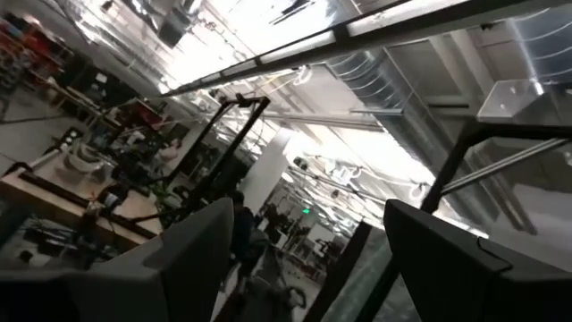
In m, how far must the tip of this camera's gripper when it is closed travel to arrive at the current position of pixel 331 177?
5.36

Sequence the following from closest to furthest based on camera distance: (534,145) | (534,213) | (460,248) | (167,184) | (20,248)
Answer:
(460,248) → (534,145) → (20,248) → (167,184) → (534,213)

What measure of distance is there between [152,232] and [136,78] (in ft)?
14.80

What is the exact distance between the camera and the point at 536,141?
2.401 feet

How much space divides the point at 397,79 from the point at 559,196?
2.44m

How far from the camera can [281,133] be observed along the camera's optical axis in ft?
19.08

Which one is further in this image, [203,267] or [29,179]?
[29,179]

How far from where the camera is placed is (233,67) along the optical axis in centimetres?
350.4

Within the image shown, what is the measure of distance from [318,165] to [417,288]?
5.49 m

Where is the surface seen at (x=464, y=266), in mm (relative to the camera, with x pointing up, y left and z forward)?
(-24, -41, 67)

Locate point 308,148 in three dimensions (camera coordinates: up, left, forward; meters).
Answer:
(0.287, -0.406, 5.652)

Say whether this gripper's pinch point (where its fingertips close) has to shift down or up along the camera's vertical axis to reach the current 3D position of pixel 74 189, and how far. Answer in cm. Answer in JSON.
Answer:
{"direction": "down", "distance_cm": 11.3}

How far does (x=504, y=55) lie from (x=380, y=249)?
1.88 meters

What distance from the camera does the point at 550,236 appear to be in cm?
311.4

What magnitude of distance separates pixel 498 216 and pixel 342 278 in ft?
7.17

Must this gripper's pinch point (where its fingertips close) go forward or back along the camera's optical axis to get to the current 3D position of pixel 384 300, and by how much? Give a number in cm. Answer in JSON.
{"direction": "forward", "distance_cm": 69.2}

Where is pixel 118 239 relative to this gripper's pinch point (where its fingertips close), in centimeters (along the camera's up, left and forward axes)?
(-35.5, 85.0, 131.4)

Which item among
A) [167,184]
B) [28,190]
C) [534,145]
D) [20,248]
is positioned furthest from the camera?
[167,184]

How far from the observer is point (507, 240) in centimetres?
335.8

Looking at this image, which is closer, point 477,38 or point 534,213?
point 477,38

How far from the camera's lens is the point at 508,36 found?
1.94 m

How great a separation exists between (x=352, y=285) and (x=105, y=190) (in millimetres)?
2228

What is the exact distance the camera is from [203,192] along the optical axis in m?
1.76

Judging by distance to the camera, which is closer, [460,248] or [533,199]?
[460,248]

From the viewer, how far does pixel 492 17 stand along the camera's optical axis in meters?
1.03

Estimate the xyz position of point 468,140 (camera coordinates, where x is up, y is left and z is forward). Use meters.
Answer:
(0.066, -0.526, 0.836)

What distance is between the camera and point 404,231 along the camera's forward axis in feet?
0.30
